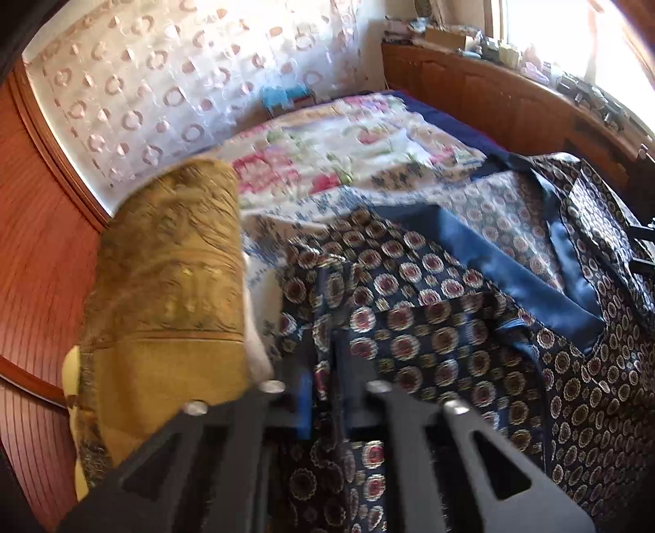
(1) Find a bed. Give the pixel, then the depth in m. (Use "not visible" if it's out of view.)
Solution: (328, 156), 0.736 metres
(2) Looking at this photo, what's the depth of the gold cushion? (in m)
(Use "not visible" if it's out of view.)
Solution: It's roughly 0.103 metres from the lens.
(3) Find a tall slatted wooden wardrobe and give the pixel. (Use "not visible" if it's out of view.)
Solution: not visible
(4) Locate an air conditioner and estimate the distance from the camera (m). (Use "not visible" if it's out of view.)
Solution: not visible
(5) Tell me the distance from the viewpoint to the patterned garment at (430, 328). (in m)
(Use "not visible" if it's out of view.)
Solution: I'd say 0.131 metres.
